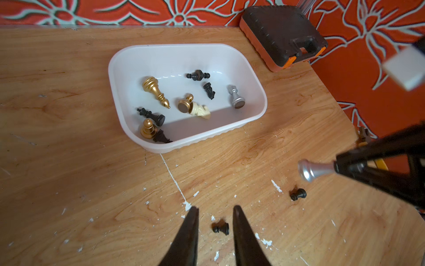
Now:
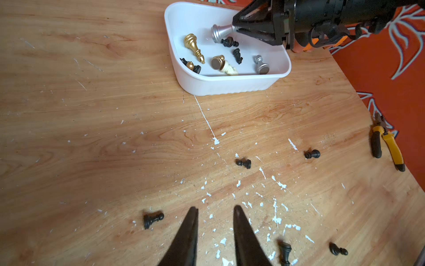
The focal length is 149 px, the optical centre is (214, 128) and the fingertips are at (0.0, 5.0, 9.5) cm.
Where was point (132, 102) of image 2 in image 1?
[78, 179]
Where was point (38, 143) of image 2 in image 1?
out of view
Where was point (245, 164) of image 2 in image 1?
[223, 230]
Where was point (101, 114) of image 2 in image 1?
[34, 206]
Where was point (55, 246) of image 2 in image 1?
out of view
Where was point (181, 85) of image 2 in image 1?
[141, 145]
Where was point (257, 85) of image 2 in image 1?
[231, 128]
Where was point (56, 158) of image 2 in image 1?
out of view
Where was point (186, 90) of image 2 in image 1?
[147, 149]
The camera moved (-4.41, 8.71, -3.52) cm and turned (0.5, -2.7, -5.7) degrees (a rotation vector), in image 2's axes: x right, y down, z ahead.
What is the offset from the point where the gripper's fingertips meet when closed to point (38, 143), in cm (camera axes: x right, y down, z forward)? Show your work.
Same point in image 1: out of view, so can't triangulate
Depth by eye ~ 18.4 cm
Right of the camera ~ -21.9 cm
Down from the camera ~ 1.8 cm
From the fingertips = (right, down, depth) - fingertips = (-21.9, 1.8, 18.4) - (0.0, 5.0, 9.5) = (-21.9, -3.2, 8.9) cm
Would closing now pinch that exact spot? no
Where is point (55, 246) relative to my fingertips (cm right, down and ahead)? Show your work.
Same point in image 1: out of view, so can't triangulate
Depth by eye ~ 15.8 cm
Right of the camera ~ -16.9 cm
Down from the camera ~ 11.7 cm
From the fingertips = (right, down, depth) - fingertips = (-16.9, 11.7, 15.8) - (0.0, 5.0, 9.5) = (-16.9, 6.7, 6.3) cm
Would closing now pinch that exact spot? no
